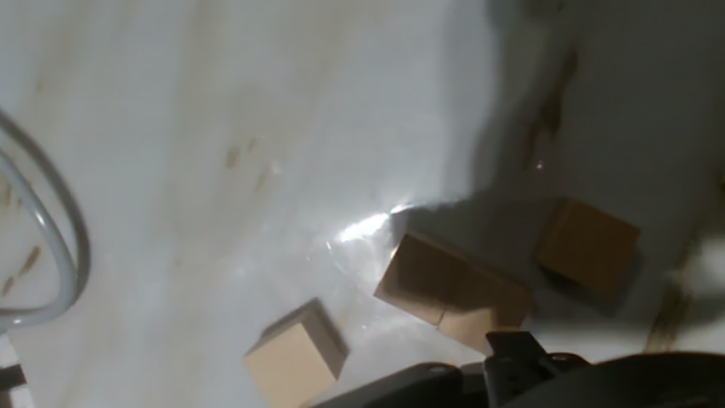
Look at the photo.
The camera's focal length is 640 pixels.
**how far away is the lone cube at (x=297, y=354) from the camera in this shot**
10.7 in

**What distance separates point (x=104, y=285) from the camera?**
12.2 in

